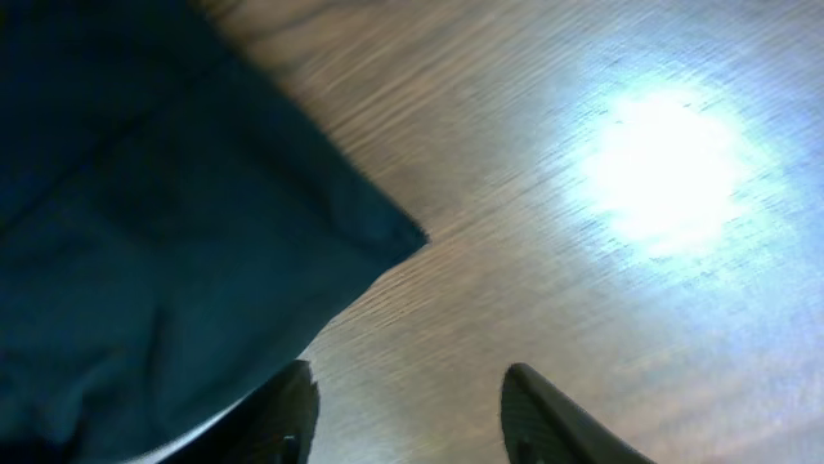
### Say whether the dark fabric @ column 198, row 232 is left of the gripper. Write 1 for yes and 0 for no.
1

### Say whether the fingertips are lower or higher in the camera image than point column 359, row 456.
higher

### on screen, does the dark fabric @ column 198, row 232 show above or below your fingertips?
above

